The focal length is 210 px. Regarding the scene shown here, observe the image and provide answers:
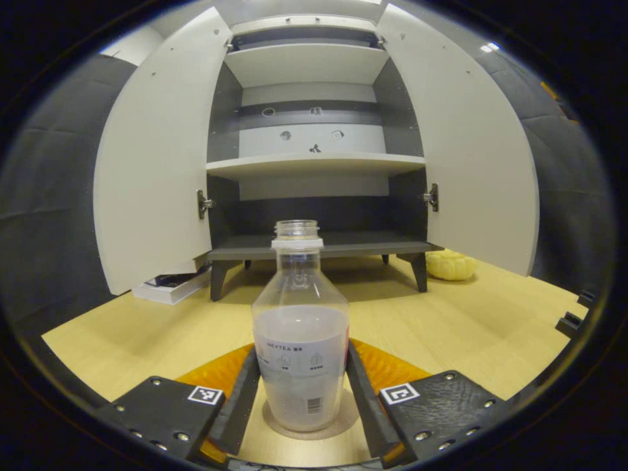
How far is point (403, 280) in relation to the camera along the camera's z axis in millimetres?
491

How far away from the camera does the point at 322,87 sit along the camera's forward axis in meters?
0.565

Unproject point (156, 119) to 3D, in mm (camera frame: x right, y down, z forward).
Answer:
(-234, -205, 200)

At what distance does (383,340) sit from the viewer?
0.272 meters

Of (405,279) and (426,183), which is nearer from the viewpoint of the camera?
(426,183)

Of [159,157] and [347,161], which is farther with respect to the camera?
[347,161]

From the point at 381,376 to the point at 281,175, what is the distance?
51.2 cm

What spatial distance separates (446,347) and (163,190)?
20.30 inches

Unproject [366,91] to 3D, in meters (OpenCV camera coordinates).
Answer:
(0.206, -0.597, 0.573)

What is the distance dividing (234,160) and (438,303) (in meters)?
0.521

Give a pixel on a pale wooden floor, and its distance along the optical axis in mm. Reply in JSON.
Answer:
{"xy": [454, 320], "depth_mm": 289}

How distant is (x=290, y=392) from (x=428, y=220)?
41.5 centimetres

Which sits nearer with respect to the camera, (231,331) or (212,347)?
(212,347)

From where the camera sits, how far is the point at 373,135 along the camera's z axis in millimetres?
613

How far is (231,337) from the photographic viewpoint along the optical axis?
287 mm

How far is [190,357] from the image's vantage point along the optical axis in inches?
8.70

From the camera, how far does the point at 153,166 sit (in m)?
0.223

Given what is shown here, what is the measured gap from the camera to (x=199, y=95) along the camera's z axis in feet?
0.986
